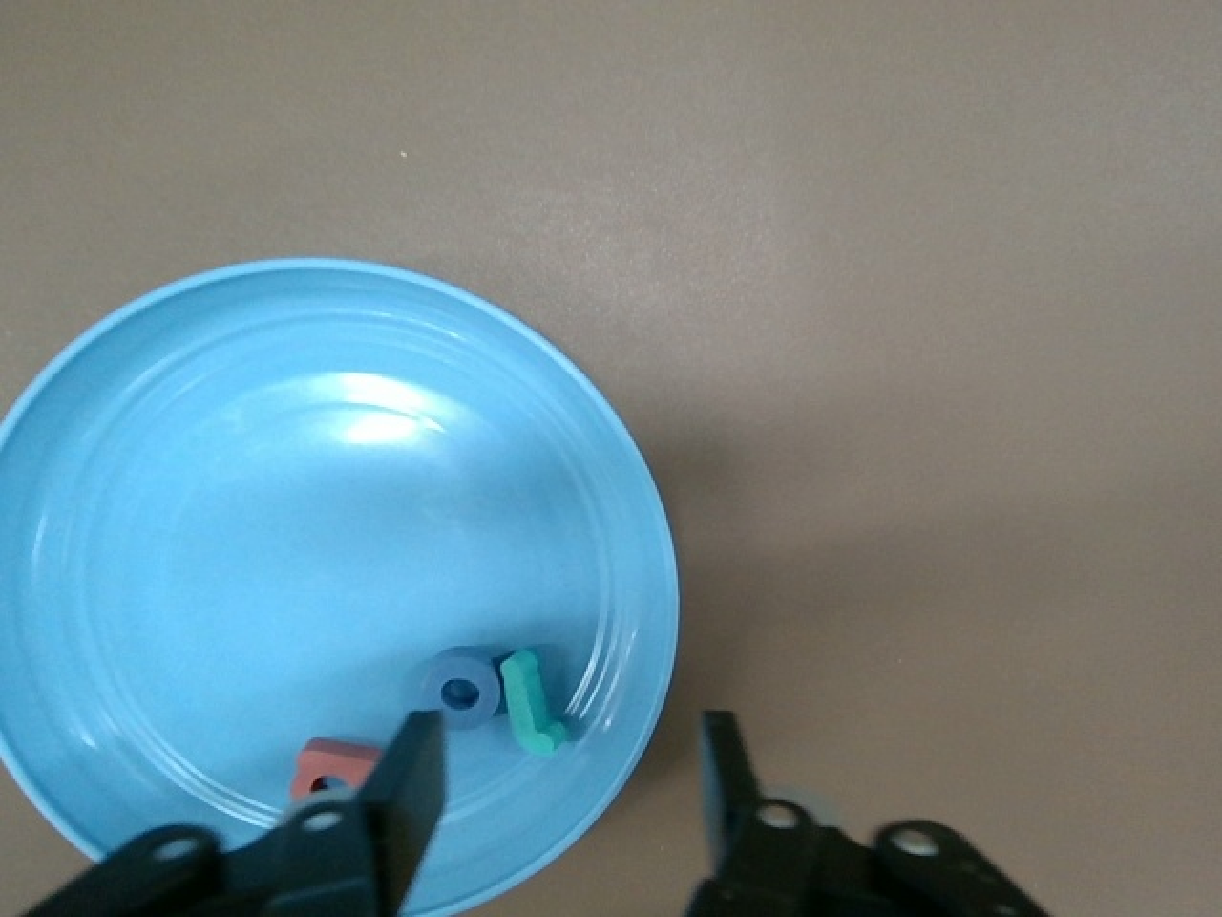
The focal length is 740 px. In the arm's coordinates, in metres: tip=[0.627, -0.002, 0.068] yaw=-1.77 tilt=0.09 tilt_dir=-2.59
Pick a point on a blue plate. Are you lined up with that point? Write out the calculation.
Blue plate: at (302, 476)
Spot straight below the gripper: (570, 633)
Offset right in the picture ≈ -0.079 m
Offset up in the picture ≈ 0.052 m
Picture right, in the arm's axes = (cos(yaw), sin(yaw)) = (cos(-1.77), sin(-1.77)) = (-0.198, -0.980)
Picture up, in the arm's axes = (-sin(yaw), cos(yaw)) = (0.980, -0.198)
Move = offset right × picture right + offset up × picture up = -0.079 × (-0.198, -0.980) + 0.052 × (0.980, -0.198) = (0.067, 0.067) m
Target = tip + move = (0.627, -0.002) + (0.067, 0.067) = (0.694, 0.065) m
Length of the move = √(0.067² + 0.067²) = 0.095 m
Lined up (within 0.02 m)? 0.095 ≥ 0.02, so no
